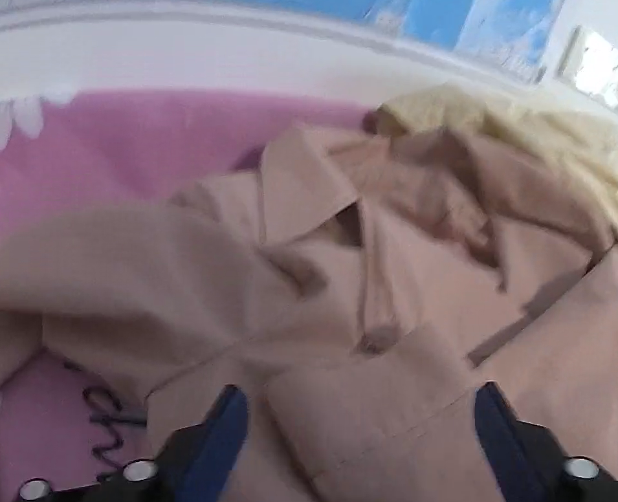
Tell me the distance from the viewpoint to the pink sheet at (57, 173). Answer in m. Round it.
0.33m

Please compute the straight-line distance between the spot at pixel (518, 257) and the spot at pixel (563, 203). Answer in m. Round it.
0.08m

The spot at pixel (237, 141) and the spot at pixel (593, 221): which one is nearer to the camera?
The spot at pixel (593, 221)

